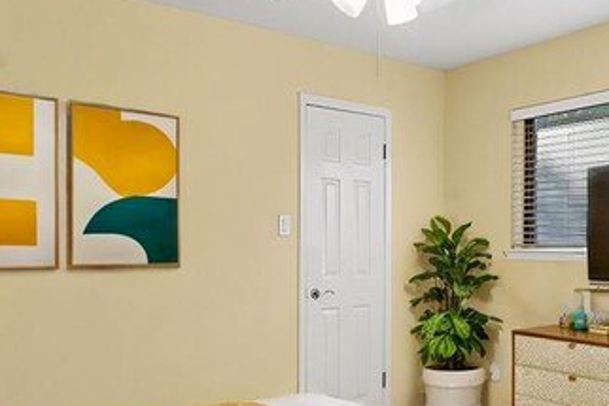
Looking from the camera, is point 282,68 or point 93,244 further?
point 282,68

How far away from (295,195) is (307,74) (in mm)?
784

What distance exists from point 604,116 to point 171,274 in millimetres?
2751

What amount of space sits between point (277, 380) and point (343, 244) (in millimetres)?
999

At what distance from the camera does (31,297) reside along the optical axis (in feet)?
9.97

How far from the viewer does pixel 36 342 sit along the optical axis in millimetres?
3033

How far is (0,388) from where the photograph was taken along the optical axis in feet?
9.56

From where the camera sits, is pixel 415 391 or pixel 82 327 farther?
pixel 415 391

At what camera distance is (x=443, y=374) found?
412 cm

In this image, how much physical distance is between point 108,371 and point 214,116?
60.8 inches

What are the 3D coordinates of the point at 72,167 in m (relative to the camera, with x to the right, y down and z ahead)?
(-1.16, -0.17, 3.17)

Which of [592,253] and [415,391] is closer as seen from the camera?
[592,253]

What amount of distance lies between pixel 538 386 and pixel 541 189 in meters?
1.36

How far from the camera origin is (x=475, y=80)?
180 inches

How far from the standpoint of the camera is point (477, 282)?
4266mm

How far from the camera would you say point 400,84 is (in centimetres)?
453

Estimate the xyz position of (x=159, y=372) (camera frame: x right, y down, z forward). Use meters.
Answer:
(-0.79, 0.94, 3.37)

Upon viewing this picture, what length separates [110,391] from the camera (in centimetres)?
321

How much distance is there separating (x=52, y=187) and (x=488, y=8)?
2512 millimetres

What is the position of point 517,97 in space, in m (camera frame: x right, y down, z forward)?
(1.44, -0.70, 4.25)

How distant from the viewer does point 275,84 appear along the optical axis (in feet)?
12.9
